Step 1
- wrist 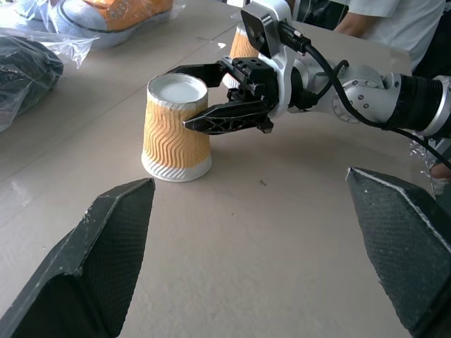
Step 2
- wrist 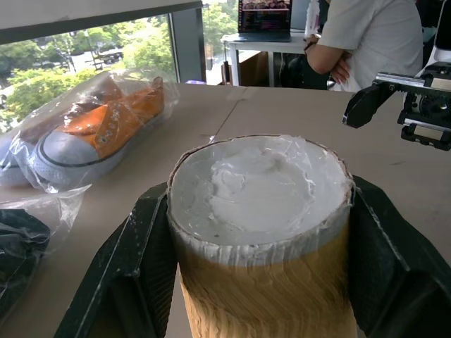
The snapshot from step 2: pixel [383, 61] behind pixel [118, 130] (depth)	17 inches.
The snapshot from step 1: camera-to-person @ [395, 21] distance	35 inches.
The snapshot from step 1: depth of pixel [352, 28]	36 inches.
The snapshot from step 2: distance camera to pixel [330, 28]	32 inches.
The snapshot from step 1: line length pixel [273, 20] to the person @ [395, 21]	36 inches.
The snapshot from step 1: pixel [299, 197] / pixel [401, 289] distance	8 inches.
